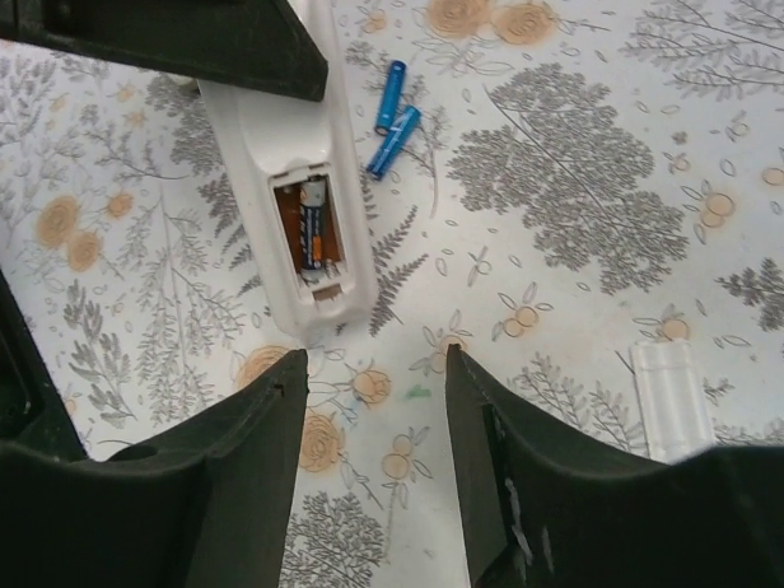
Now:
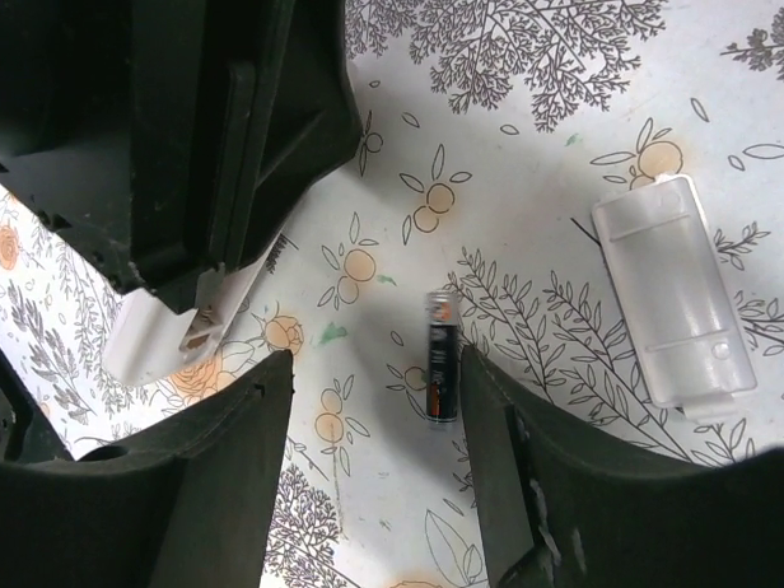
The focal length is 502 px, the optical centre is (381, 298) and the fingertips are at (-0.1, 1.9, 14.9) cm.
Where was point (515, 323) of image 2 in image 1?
[566, 411]
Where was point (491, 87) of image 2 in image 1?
[575, 257]
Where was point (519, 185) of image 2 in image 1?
[584, 322]
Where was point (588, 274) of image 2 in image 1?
[622, 388]
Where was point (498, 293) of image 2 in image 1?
[557, 388]
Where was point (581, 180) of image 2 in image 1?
[625, 329]
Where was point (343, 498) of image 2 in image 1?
[393, 527]
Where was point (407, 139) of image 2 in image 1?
[510, 272]
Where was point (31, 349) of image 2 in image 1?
[75, 346]
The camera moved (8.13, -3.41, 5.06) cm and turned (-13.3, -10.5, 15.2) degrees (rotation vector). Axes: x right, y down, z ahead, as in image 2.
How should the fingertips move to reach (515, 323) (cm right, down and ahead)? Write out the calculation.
Same point in image 1: (566, 411)
Lens distortion: small
Corrected for the turn = (566, 411) rotated by (13.3, 10.5, -15.2) degrees = (685, 230)
Shift in x = 685 - 515 = 170 px
Pixels from centre = 685 - 381 = 304 px
Depth = (focal length * move right - pixels from centre * move ahead) / shift = (502 * 8.13 - 304 * 5.06) / 170 = (4081.26 - 1538.24) / 170 = 2543.02 / 170 = 15.0 cm
Right of the camera = (x - centre x) * depth / focal length = (515 - 381) * 15.0 / 502 = 4.0 cm
Down from the camera = (y - centre y) * depth / focal length = (323 - 298) * 15.0 / 502 = 0.7 cm
Offset = (right, down, depth) - fingertips = (4.0, 0.7, 15.0) - (-0.1, 1.9, 14.9) = (4.1, -1.2, 0.1) cm
Between the fingers? maybe
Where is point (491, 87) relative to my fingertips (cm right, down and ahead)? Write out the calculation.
Same point in image 1: (575, 257)
Lens distortion: small
Corrected for the turn = (575, 257) rotated by (13.3, 10.5, -15.2) degrees = (668, 54)
Shift in x = 668 - 491 = 177 px
Pixels from centre = 668 - 381 = 287 px
Depth = (focal length * move right - pixels from centre * move ahead) / shift = (502 * 8.13 - 287 * 5.06) / 177 = (4081.26 - 1452.22) / 177 = 2629.04 / 177 = 14.9 cm
Right of the camera = (x - centre x) * depth / focal length = (491 - 381) * 14.9 / 502 = 3.3 cm
Down from the camera = (y - centre y) * depth / focal length = (87 - 298) * 14.9 / 502 = -6.3 cm
Offset = (right, down, depth) - fingertips = (3.3, -6.3, 14.9) - (-0.1, 1.9, 14.9) = (3.4, -8.2, 0.0) cm
Between the fingers? no
